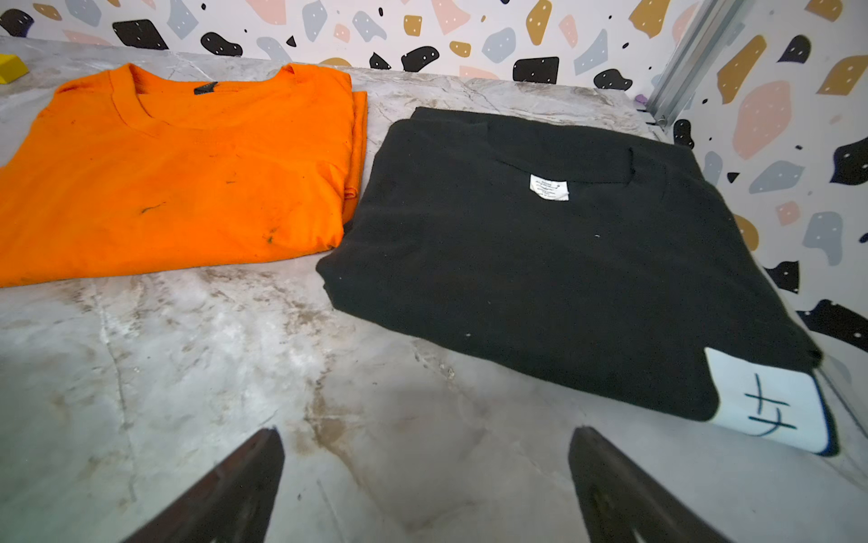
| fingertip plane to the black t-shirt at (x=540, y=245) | 119 mm |
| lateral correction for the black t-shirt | right 71 mm |
